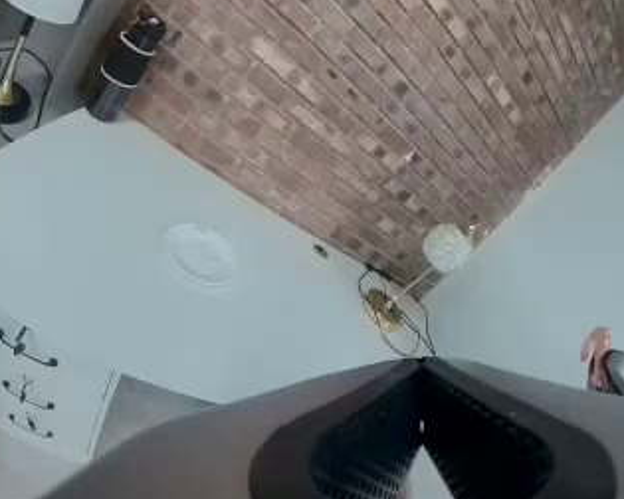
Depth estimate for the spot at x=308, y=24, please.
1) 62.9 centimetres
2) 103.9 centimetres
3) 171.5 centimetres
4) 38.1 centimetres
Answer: 1
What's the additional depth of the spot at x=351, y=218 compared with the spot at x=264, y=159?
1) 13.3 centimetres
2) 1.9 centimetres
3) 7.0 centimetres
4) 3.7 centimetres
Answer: 1
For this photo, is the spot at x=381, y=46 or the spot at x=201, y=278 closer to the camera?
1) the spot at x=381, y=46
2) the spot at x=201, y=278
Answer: 2
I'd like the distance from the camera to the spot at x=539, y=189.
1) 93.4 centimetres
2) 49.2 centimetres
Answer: 1
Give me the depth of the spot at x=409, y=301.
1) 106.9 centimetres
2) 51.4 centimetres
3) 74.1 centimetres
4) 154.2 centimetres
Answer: 1
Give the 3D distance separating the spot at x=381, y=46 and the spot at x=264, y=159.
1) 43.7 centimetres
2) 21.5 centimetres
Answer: 1
